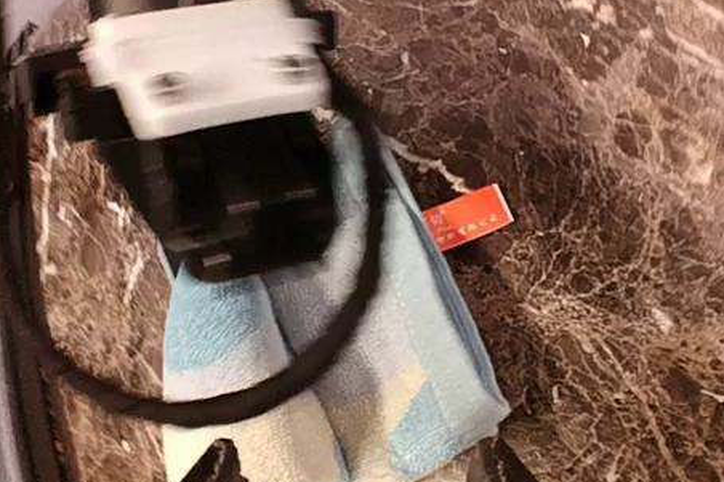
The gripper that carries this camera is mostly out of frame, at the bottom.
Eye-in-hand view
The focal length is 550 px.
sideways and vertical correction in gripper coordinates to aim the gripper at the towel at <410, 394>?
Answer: Right by 16 mm, down by 35 mm.
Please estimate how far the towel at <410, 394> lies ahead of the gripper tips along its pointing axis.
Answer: 51 mm.
